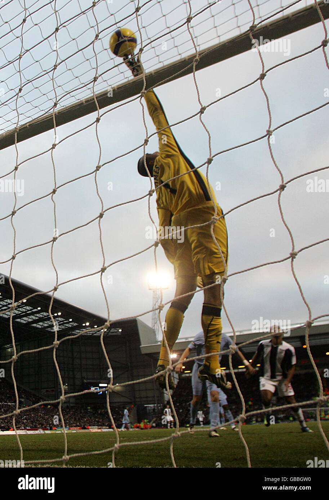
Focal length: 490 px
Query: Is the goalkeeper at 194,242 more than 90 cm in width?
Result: no
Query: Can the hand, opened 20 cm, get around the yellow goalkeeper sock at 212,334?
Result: yes
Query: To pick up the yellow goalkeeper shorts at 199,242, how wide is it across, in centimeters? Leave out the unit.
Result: 44
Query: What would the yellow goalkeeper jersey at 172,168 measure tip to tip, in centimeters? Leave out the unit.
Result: 109
